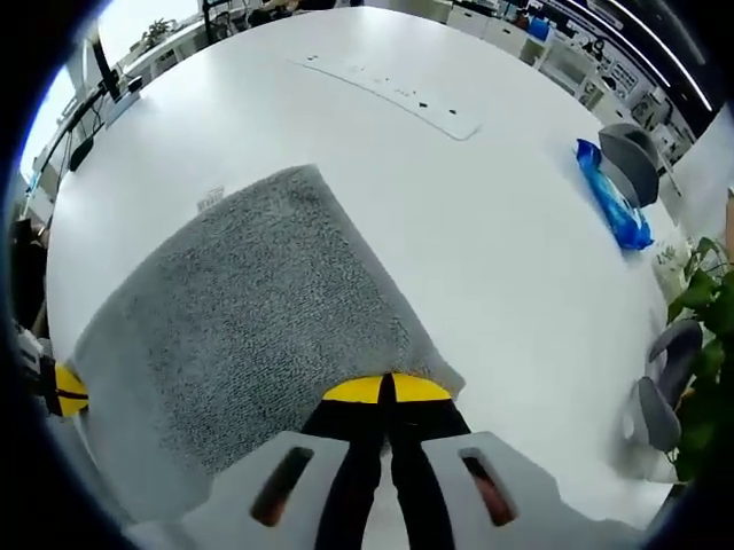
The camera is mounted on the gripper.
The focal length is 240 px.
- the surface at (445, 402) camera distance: 7.7 centimetres
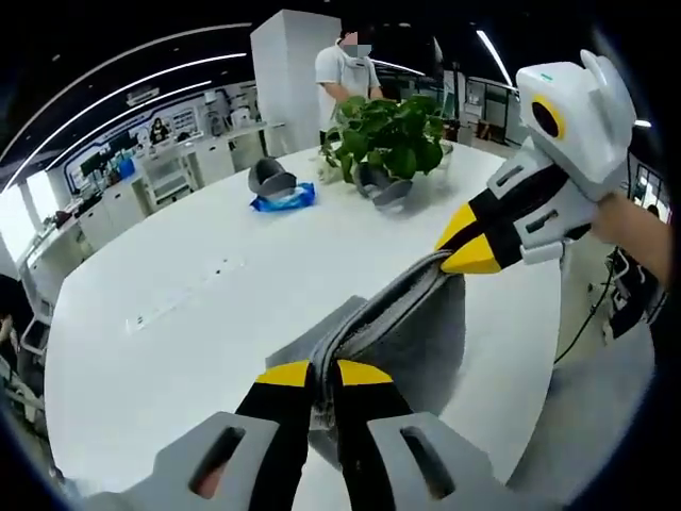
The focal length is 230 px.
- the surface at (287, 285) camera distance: 37.1 centimetres
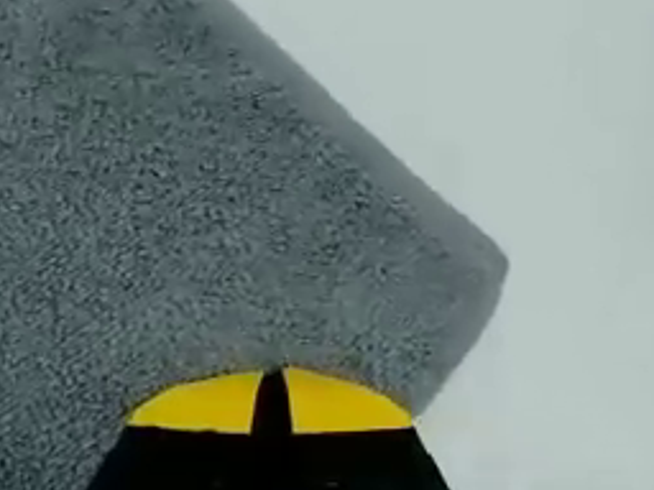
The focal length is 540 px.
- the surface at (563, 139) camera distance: 17.1 centimetres
